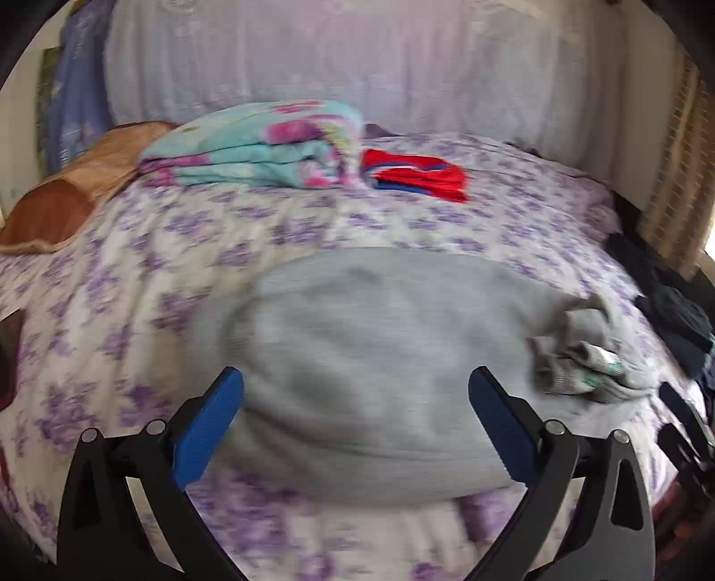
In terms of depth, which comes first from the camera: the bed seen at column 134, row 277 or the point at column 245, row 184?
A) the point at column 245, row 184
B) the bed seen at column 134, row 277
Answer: B) the bed seen at column 134, row 277
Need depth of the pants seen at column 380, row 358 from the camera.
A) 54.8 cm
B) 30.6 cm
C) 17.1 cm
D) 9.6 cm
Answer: C) 17.1 cm
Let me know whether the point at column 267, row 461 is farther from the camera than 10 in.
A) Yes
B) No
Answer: B) No
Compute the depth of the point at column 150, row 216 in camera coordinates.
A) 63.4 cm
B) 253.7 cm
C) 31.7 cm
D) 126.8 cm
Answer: C) 31.7 cm
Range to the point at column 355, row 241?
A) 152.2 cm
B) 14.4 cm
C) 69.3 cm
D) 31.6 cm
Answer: D) 31.6 cm
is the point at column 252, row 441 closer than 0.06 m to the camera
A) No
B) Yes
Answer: A) No
